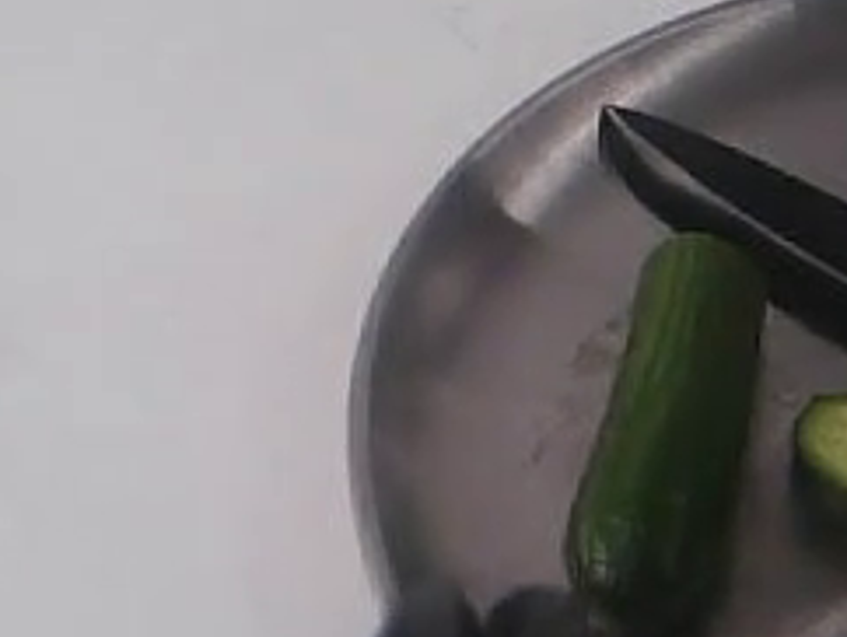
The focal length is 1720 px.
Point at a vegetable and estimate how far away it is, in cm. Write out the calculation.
Location: (656, 498)
Endpoints: (599, 423), (744, 448)
Apparent size = √((744 − 599)² + (448 − 423)²) = 147 px
Real size ≈ 2.5 cm
Distance = focal length × real size ÷ apparent size = 1720 × 2.5 ÷ 147 = 29.3 cm
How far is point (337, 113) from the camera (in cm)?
38.8
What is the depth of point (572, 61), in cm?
39.7
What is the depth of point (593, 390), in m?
0.31
